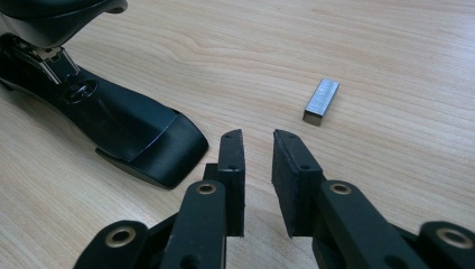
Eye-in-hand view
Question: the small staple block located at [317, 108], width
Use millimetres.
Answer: I'd estimate 12 millimetres.

